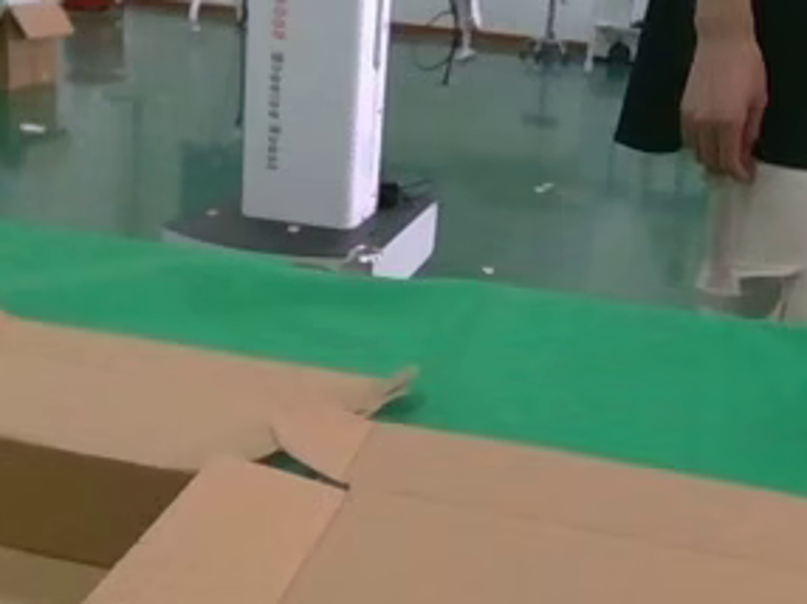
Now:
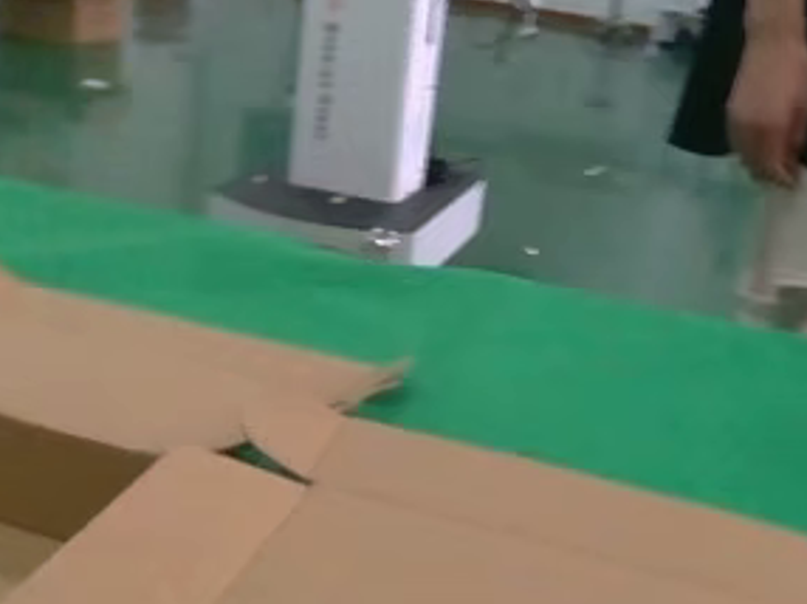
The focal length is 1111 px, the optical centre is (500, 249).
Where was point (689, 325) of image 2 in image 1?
[679, 321]
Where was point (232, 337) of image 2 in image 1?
[232, 358]
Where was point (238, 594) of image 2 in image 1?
[296, 596]
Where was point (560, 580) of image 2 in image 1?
[608, 561]
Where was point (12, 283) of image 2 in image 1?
[2, 319]
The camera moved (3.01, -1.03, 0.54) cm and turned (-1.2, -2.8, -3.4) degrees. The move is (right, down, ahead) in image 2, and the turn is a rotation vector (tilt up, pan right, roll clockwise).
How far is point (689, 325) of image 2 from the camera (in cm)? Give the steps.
Match in image 1: (679, 321)
Lens distortion: small
Corrected for the turn = (679, 321) rotated by (1.2, 2.8, 3.4) degrees = (731, 310)
Disparity in x = 731 - 689 = 42 px
Pixels from centre = 731 - 500 = 231 px
Depth = (focal length * move right - pixels from centre * move ahead) / disparity = (1111 * 3.01 - 231 * 0.54) / 42 = (3344.11 - 124.74) / 42 = 3219.37 / 42 = 76.7 cm
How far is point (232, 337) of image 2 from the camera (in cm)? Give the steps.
Match in image 1: (232, 358)
Lens distortion: small
Corrected for the turn = (232, 358) rotated by (1.2, 2.8, 3.4) degrees = (284, 319)
Disparity in x = 284 - 232 = 52 px
Pixels from centre = 284 - 500 = -216 px
Depth = (focal length * move right - pixels from centre * move ahead) / disparity = (1111 * 3.01 - (-216) * 0.54) / 52 = (3344.11 - (-116.64)) / 52 = 3460.75 / 52 = 66.6 cm
